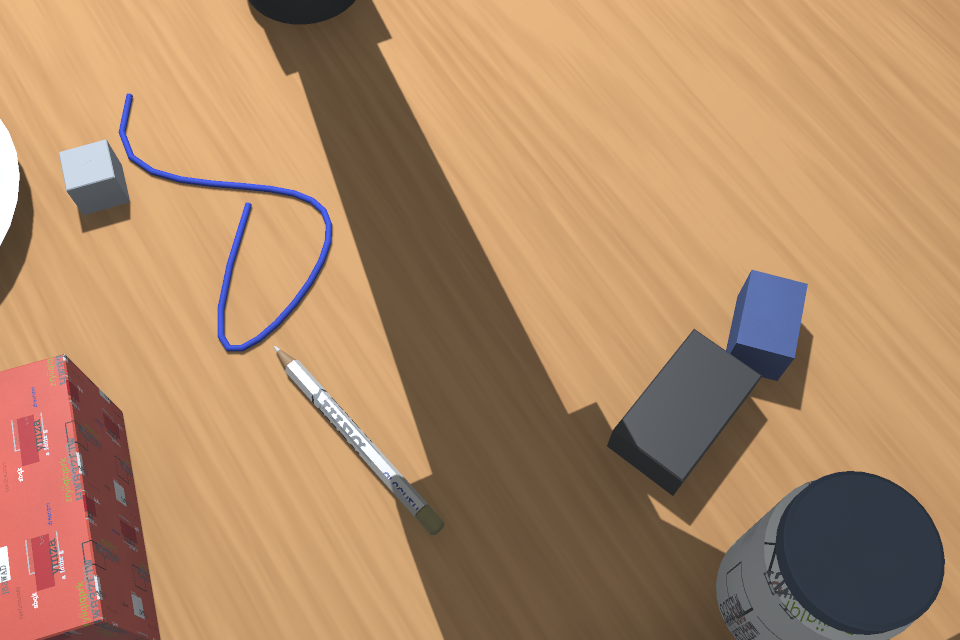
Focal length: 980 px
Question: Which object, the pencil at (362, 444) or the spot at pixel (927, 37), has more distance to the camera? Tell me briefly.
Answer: It would be the spot at pixel (927, 37).

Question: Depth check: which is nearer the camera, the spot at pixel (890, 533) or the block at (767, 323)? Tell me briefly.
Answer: The spot at pixel (890, 533).

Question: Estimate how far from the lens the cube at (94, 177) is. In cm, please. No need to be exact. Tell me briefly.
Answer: It's roughly 53 cm from the lens.

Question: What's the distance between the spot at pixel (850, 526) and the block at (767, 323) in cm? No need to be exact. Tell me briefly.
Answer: It comes to 15 cm.

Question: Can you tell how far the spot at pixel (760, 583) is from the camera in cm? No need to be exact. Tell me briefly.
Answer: Its depth is about 39 cm.

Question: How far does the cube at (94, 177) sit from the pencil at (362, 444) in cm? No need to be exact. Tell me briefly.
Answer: The distance is about 21 cm.

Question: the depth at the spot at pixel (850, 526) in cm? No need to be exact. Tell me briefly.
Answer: It's about 37 cm away.

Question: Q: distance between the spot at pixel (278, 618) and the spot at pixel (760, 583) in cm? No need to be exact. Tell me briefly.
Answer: Around 22 cm, point to point.

